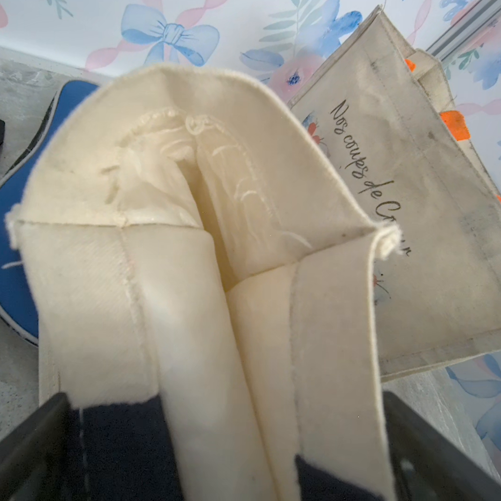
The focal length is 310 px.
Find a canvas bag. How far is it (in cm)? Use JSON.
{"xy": [470, 299], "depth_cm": 24.3}
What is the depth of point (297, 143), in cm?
7.6
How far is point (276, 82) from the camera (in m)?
0.58
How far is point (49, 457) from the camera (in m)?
0.07
